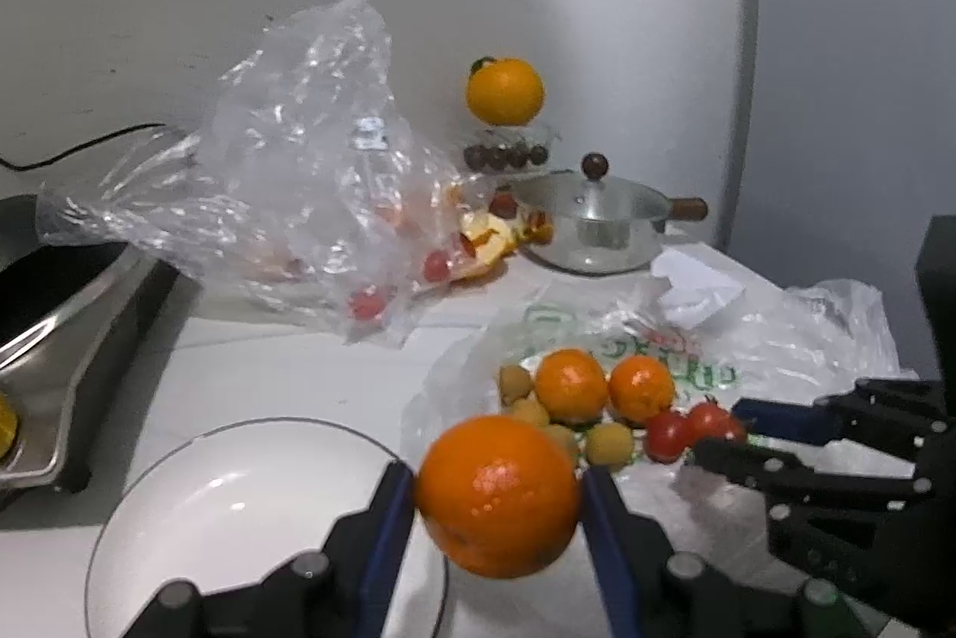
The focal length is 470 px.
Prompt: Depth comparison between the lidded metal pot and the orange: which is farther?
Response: lidded metal pot

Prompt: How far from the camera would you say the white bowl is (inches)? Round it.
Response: 8

